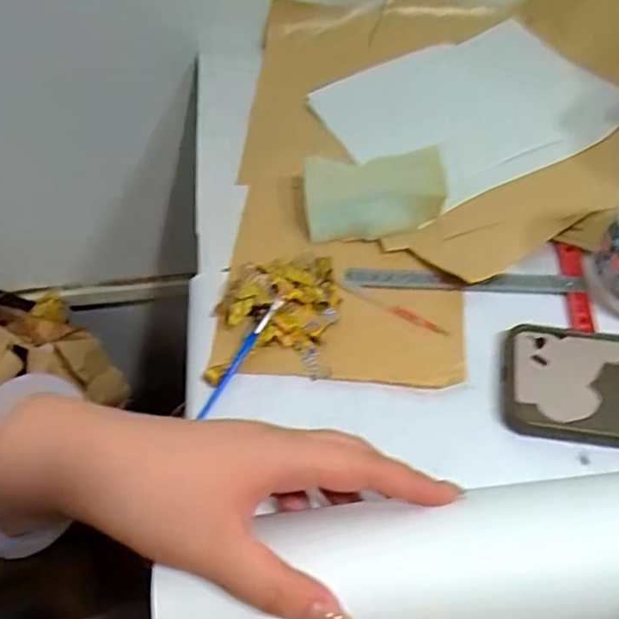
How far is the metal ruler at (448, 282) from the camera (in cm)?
46.8
